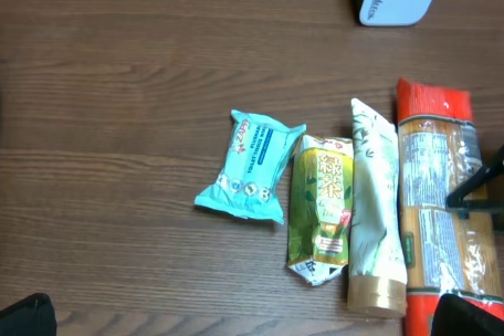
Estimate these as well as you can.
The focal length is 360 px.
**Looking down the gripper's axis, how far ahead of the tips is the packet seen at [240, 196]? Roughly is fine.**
9in

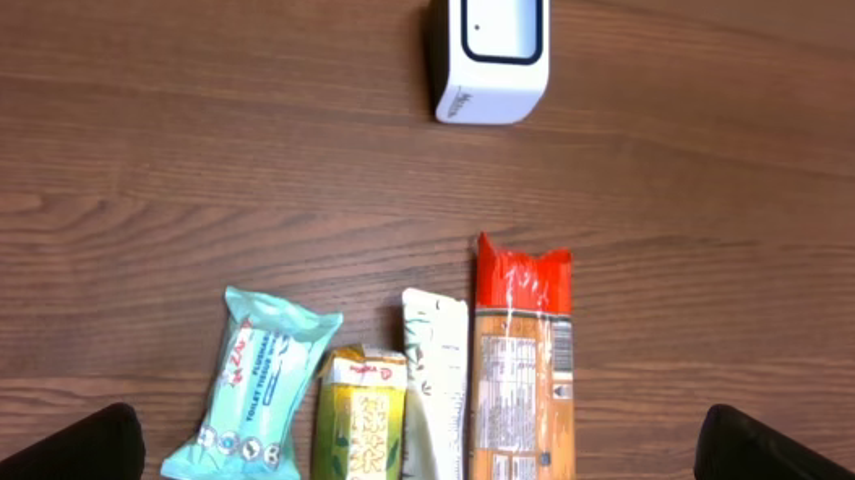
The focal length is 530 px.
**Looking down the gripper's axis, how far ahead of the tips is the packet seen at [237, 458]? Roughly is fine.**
7in

